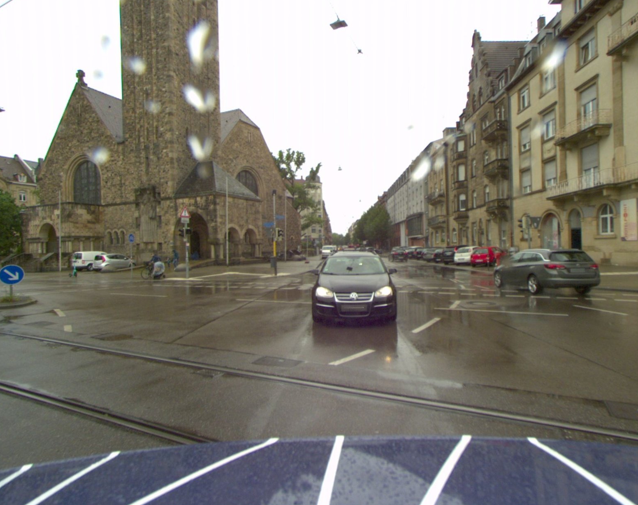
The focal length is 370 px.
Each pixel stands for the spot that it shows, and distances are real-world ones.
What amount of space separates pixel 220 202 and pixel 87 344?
95.5ft

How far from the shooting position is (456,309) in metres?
10.1

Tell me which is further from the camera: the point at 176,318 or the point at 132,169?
the point at 132,169

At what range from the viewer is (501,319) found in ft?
28.6

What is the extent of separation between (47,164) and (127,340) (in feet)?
165

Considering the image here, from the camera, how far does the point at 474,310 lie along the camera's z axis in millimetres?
9922

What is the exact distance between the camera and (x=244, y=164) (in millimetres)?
49469

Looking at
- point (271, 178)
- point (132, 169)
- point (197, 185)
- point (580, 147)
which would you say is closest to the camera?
point (580, 147)

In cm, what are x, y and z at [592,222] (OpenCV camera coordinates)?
(1699, -183, 2216)

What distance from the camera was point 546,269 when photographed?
11160mm

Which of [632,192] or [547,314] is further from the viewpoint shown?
[632,192]

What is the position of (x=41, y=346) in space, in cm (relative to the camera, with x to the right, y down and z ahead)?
(-498, 169, 710)

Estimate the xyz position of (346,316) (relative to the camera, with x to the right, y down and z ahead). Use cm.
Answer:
(53, 120, 703)

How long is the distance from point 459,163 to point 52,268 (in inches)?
1765

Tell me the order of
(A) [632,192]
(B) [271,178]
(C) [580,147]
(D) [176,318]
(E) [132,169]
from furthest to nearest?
1. (B) [271,178]
2. (E) [132,169]
3. (C) [580,147]
4. (A) [632,192]
5. (D) [176,318]

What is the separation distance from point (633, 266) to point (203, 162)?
121 ft

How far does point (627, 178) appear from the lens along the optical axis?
1923cm

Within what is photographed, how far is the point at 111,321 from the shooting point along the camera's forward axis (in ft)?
30.9

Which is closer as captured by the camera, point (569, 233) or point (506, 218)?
point (569, 233)

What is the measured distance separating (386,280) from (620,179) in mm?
18914

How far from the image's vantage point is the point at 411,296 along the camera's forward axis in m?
12.9

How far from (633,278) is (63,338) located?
972 inches

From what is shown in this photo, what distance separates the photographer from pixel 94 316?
33.4 feet
